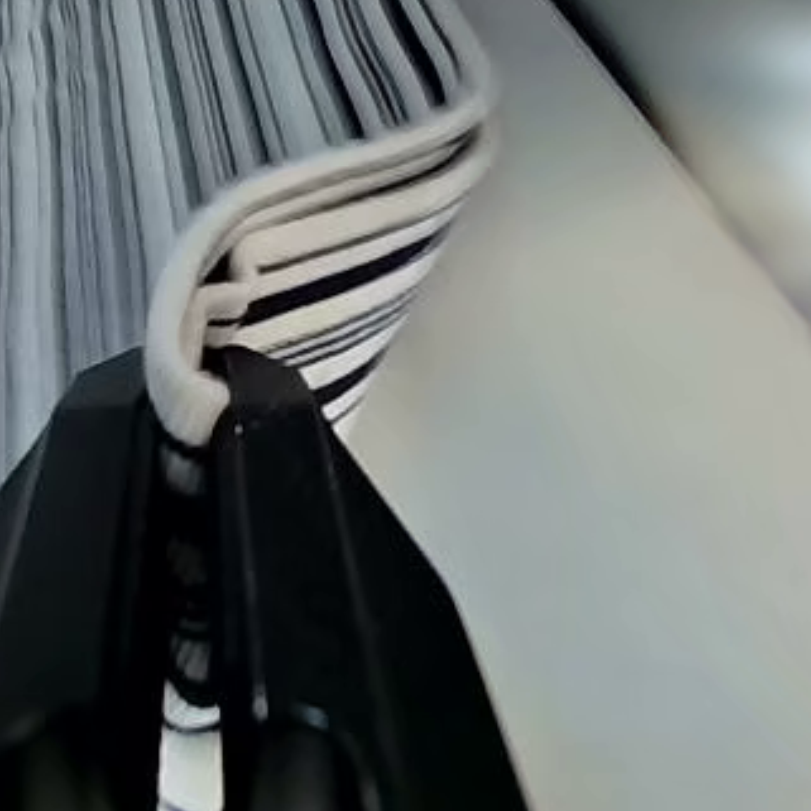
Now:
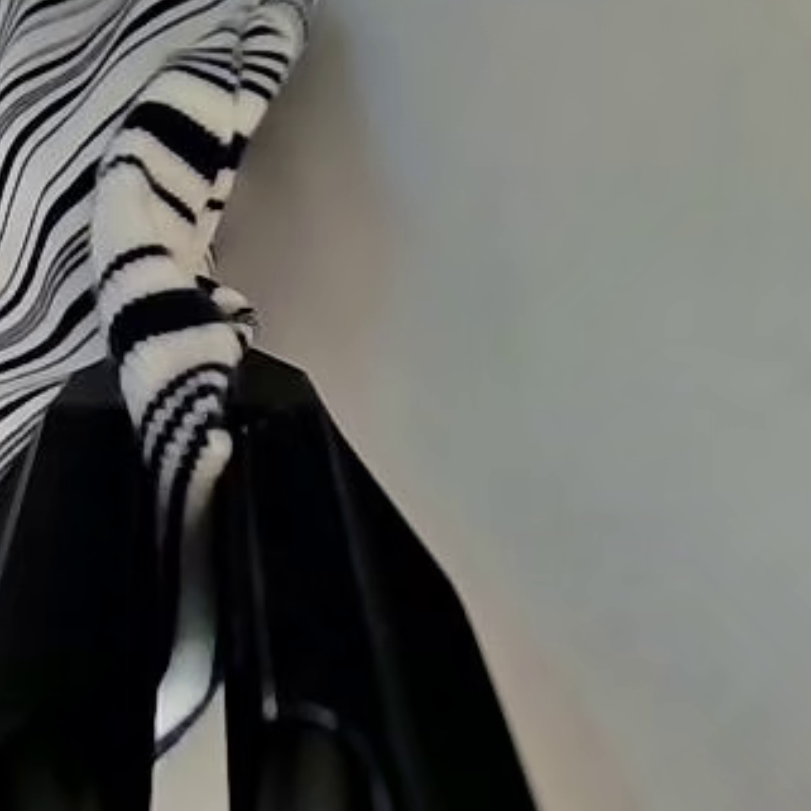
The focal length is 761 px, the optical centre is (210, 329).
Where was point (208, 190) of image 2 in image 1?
moved
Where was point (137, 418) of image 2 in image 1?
on the gripper
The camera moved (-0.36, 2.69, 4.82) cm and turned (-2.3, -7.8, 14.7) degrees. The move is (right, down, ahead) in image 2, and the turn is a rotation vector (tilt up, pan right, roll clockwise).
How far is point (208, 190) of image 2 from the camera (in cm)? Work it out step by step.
Same point in image 1: it moved, so can't triangulate
Estimated depth ~ 10.1 cm
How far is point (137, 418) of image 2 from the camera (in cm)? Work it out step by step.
Same point in image 1: it moves with the camera, so can't triangulate
Estimated depth ~ 7.0 cm
